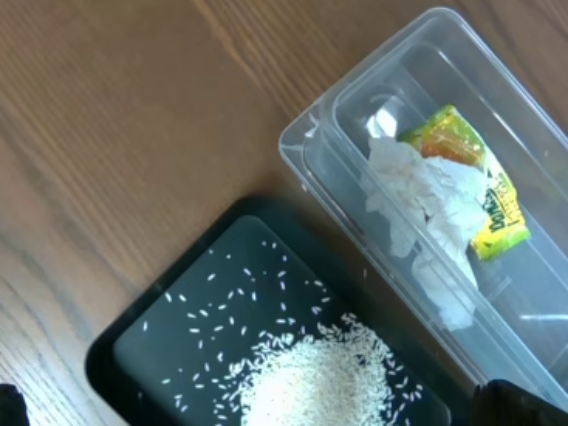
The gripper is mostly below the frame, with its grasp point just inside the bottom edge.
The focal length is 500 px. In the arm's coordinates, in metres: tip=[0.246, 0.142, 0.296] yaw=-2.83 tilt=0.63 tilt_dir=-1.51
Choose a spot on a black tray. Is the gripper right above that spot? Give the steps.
Black tray: pixel (259, 239)
Going straight down, the gripper lands at: (174, 331)
Offset right in the picture ≈ 0.067 m
Offset up in the picture ≈ 0.075 m
Picture right, in the arm's axes = (cos(yaw), sin(yaw)) = (cos(-2.83), sin(-2.83)) = (-0.952, -0.307)
Picture up, in the arm's axes = (-sin(yaw), cos(yaw)) = (0.307, -0.952)
Move = offset right · picture right + offset up · picture up = 0.067 · (-0.952, -0.307) + 0.075 · (0.307, -0.952) = (-0.041, -0.092) m
Target = tip + move = (0.246, 0.142) + (-0.041, -0.092) = (0.205, 0.050) m
Length of the move = √((-0.041)² + (-0.092)²) = 0.101 m
Lined up (within 0.02 m)? 0.101 ≥ 0.02, so no
